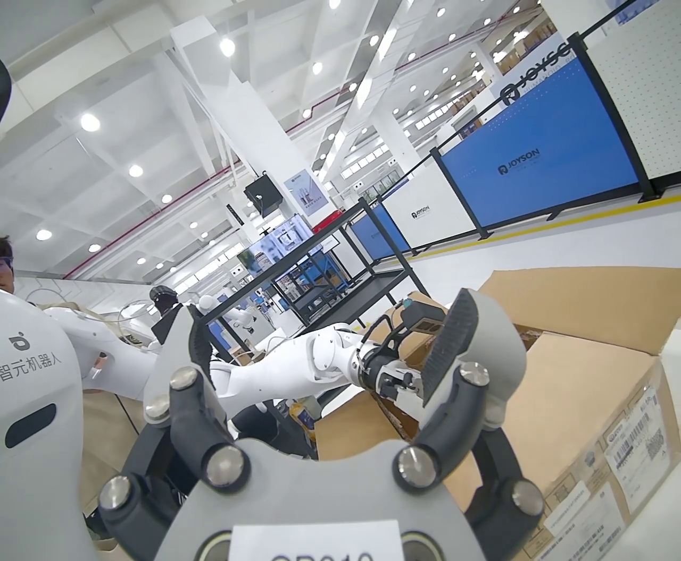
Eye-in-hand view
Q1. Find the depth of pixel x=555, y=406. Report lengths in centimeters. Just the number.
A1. 24.8

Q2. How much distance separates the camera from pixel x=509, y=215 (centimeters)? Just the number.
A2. 258.6

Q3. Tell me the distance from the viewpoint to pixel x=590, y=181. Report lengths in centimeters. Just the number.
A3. 182.1

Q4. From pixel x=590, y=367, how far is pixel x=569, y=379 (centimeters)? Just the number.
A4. 2.4

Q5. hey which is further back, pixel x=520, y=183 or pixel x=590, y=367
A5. pixel x=520, y=183

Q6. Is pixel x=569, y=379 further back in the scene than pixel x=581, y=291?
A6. No.

